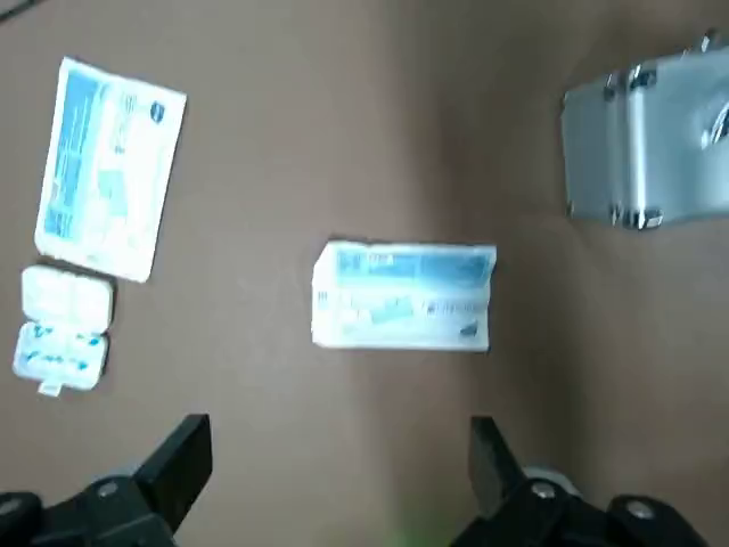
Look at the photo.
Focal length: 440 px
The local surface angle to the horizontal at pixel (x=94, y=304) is 3°.
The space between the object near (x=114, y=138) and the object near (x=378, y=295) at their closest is 20.7 centimetres.
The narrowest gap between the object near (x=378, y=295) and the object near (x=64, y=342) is 26.3 centimetres.
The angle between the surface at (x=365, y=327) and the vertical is 85°.
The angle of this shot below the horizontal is 78°.
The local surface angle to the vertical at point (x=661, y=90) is 86°.
